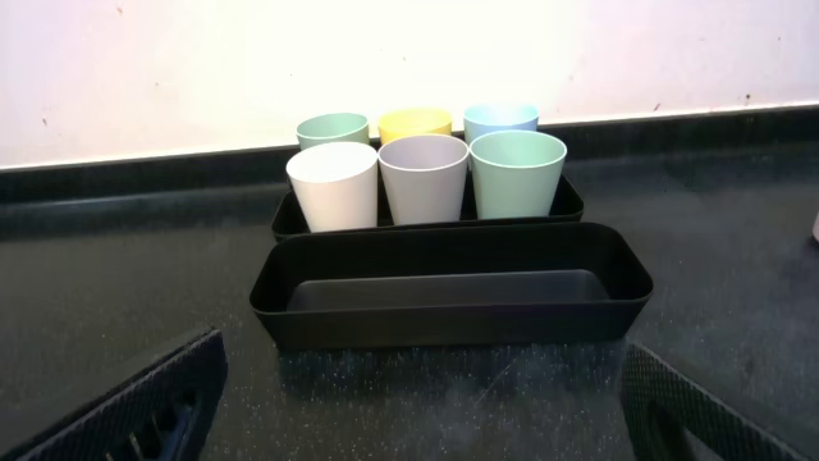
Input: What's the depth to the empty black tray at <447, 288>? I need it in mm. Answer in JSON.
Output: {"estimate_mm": 333}
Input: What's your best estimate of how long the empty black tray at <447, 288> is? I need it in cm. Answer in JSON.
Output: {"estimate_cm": 26.8}
